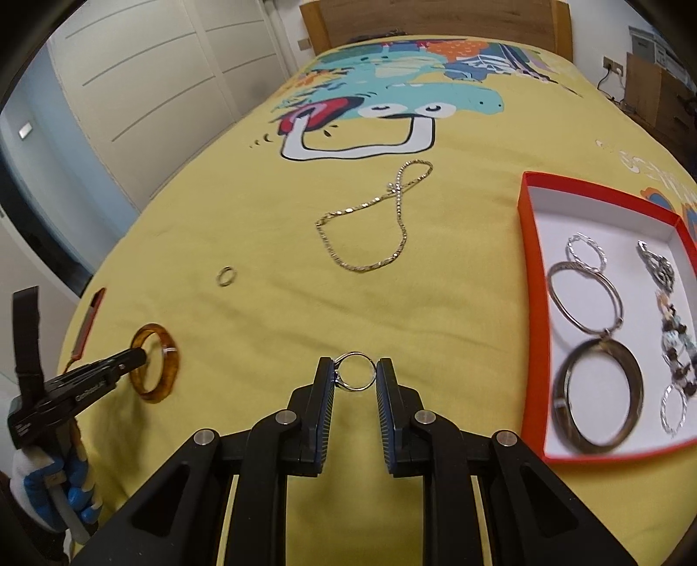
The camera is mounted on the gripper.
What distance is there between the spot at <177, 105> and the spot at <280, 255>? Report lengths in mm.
roughly 1141 millimetres

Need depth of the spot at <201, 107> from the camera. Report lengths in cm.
Approximately 84.1 centimetres.

